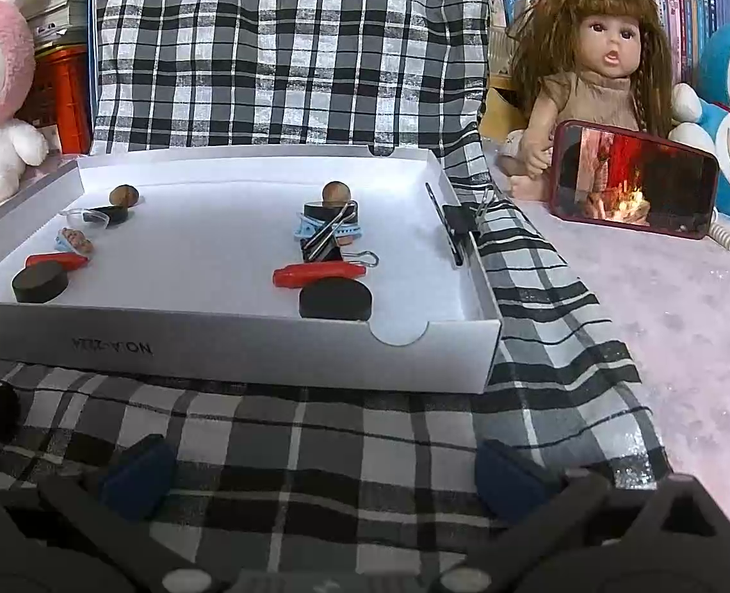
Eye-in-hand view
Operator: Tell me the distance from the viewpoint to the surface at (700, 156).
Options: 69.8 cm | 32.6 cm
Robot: 32.6 cm
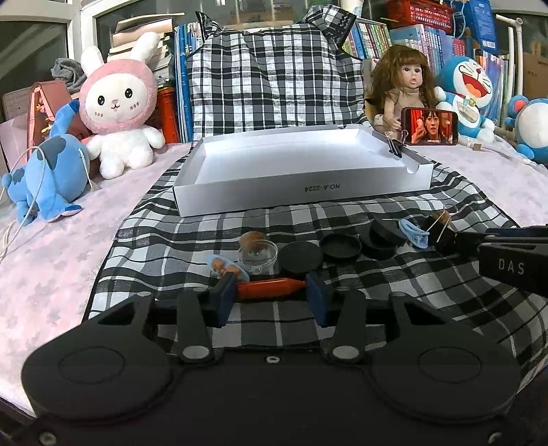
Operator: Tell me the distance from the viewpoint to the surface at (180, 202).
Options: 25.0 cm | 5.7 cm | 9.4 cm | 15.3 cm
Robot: 25.0 cm
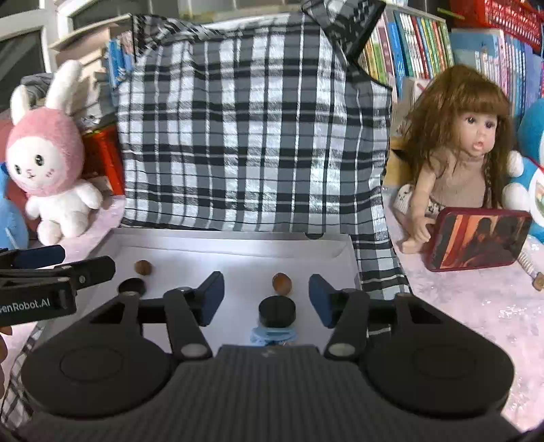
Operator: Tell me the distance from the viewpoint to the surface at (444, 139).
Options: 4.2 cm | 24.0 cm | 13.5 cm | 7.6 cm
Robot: 24.0 cm
